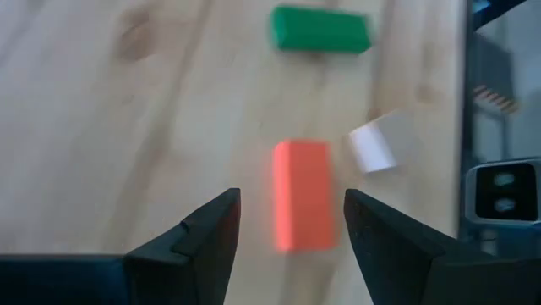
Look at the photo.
Cropping slivers off the image's upper edge, which object is lost sooner, the pale natural wood cube at [374, 147] or the green wooden bar?
the green wooden bar

Which is nearer to bumping into the top border of the picture: the green wooden bar or the pale natural wood cube at [374, 147]?
the green wooden bar

